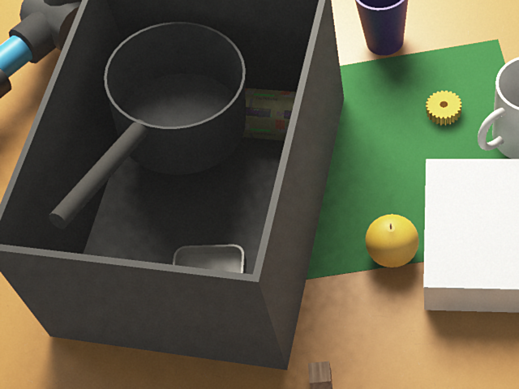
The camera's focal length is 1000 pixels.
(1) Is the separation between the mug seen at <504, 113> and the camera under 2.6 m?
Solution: Yes.
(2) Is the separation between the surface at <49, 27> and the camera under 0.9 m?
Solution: No.
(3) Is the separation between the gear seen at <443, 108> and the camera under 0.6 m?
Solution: No.
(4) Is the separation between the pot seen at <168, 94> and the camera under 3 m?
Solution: Yes.
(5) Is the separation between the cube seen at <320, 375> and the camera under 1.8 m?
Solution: Yes.
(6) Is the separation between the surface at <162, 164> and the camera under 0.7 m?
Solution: No.
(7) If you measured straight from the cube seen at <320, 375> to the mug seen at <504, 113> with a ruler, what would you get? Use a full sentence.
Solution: The distance of the cube seen at <320, 375> from the mug seen at <504, 113> is about 0.38 m.
